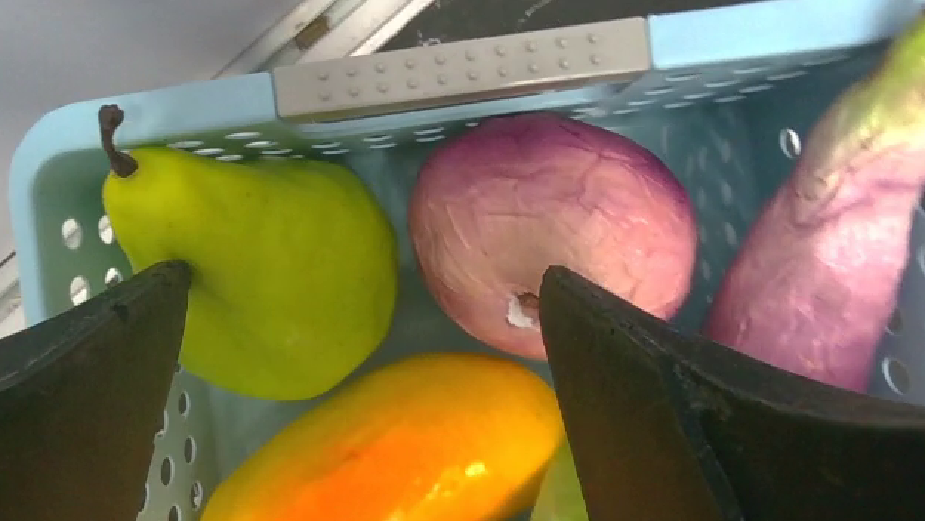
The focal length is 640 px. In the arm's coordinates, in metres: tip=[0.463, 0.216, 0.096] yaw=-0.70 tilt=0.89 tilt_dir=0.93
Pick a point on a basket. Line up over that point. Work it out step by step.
Basket: at (777, 19)
Spot straight below the gripper: (366, 273)
Offset right in the picture ~ 0.086 m
Offset up in the picture ~ 0.054 m
Picture right, in the arm's axes = (cos(yaw), sin(yaw)) = (cos(-0.70), sin(-0.70)) = (0.765, -0.644)
Picture up, in the arm's axes = (-sin(yaw), cos(yaw)) = (0.644, 0.765)
Move = offset right * picture right + offset up * picture up = 0.086 * (0.765, -0.644) + 0.054 * (0.644, 0.765) = (0.101, -0.014) m
Goal = tip + move = (0.463, 0.216) + (0.101, -0.014) = (0.564, 0.202) m
Distance to move = sqrt(0.101**2 + (-0.014)**2) = 0.102 m
Lined up before the move (within 0.02 m)? 0.102 >= 0.02, so no
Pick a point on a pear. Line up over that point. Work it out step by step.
Pear: at (274, 265)
Spot straight below the gripper: (366, 273)
Offset right in the picture ~ -0.020 m
Offset up in the picture ~ 0.003 m
Picture right, in the arm's axes = (cos(yaw), sin(yaw)) = (cos(-0.70), sin(-0.70)) = (0.765, -0.644)
Picture up, in the arm's axes = (-sin(yaw), cos(yaw)) = (0.644, 0.765)
Move = offset right * picture right + offset up * picture up = -0.020 * (0.765, -0.644) + 0.003 * (0.644, 0.765) = (-0.013, 0.015) m
Goal = tip + move = (0.463, 0.216) + (-0.013, 0.015) = (0.450, 0.231) m
Distance to move = sqrt((-0.013)**2 + 0.015**2) = 0.01985 m
Lined up before the move (within 0.02 m)? 0.01985 < 0.02, so yes
